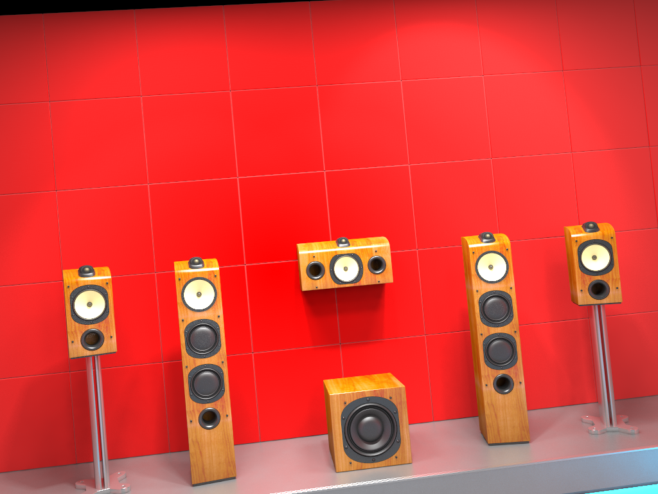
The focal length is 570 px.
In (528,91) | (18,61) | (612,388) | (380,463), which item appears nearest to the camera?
(380,463)

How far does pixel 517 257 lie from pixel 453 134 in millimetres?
820

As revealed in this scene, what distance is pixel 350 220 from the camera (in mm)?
3299

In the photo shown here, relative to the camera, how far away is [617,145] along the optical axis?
3.47m

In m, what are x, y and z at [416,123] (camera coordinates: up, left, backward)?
(0.73, -0.52, -3.36)

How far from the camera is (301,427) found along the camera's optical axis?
127 inches

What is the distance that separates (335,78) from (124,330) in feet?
6.13

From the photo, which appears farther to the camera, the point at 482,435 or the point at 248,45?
the point at 248,45

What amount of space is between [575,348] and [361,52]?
7.09 feet

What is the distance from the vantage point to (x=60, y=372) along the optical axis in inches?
123

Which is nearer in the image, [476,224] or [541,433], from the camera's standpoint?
[541,433]

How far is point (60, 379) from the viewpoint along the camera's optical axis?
3118mm

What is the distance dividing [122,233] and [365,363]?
1.55 m

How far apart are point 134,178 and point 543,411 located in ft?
8.83

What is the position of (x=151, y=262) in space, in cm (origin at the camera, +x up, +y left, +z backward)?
(-8, 99, -319)

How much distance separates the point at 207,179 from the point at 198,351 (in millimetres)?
1049

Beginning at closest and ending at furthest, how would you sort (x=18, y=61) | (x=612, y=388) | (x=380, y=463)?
(x=380, y=463)
(x=612, y=388)
(x=18, y=61)

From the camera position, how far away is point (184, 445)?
316 cm

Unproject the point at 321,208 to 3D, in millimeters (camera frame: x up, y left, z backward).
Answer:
(224, 43, -3285)

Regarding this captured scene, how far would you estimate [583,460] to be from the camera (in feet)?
8.37

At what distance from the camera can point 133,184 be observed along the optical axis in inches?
126

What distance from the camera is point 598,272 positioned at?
2.85 metres

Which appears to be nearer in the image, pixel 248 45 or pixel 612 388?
pixel 612 388
